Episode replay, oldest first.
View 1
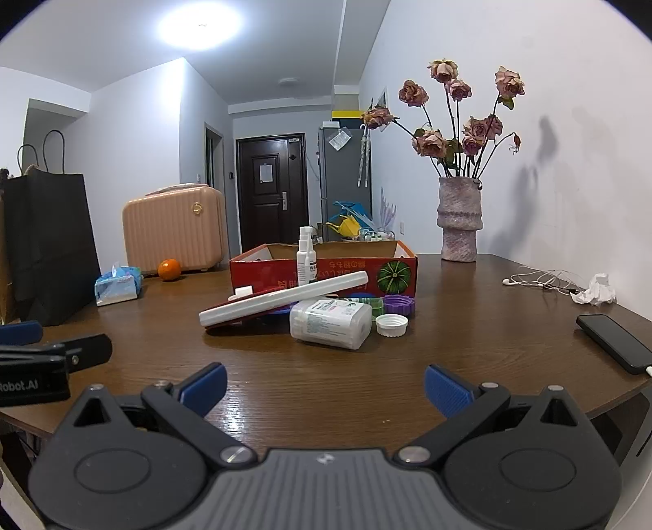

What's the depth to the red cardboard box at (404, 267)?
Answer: roughly 488 mm
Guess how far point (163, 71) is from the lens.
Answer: roughly 2230 mm
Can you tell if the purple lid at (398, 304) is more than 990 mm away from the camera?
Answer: no
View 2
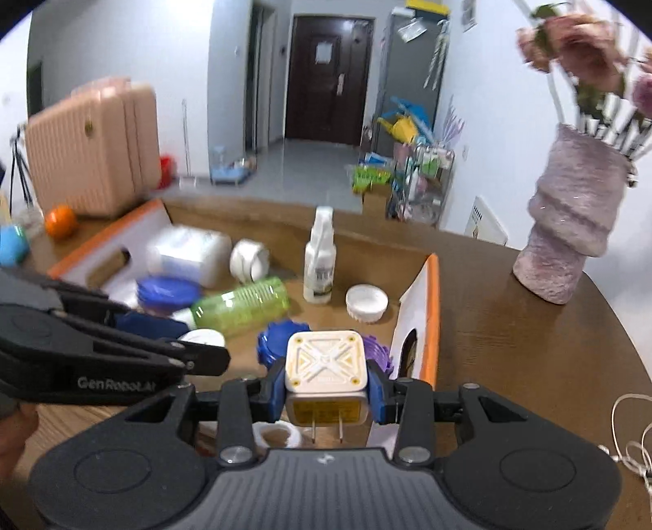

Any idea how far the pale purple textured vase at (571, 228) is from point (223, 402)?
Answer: roughly 401 mm
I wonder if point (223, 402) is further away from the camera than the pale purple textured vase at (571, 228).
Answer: no
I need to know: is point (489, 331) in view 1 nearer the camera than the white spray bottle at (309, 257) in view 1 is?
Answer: yes
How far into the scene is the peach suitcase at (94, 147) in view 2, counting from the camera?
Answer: roughly 329 mm
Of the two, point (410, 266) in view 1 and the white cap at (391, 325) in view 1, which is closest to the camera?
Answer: the white cap at (391, 325) in view 1
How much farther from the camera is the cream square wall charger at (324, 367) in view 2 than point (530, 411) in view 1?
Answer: 63 mm
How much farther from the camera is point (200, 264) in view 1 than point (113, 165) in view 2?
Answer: 414 mm
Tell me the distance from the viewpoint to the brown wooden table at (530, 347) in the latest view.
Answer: roughly 281 mm
